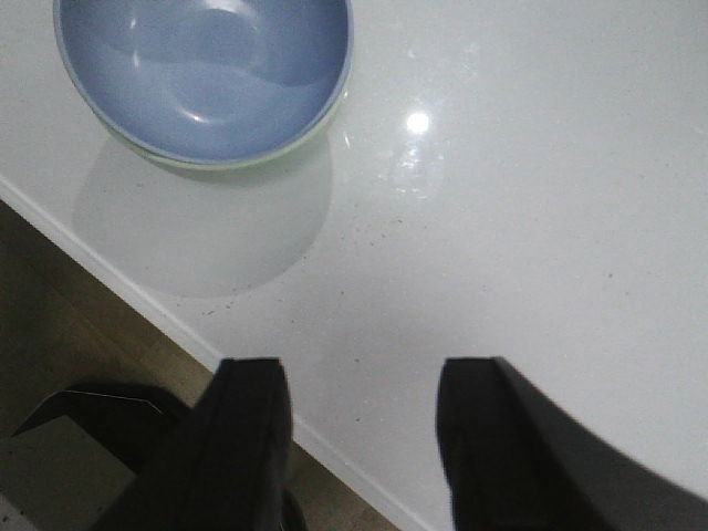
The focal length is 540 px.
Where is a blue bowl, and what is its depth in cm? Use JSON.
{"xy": [212, 83], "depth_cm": 33.2}
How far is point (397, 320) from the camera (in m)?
0.295
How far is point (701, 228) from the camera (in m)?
0.318
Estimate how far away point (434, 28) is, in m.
0.357
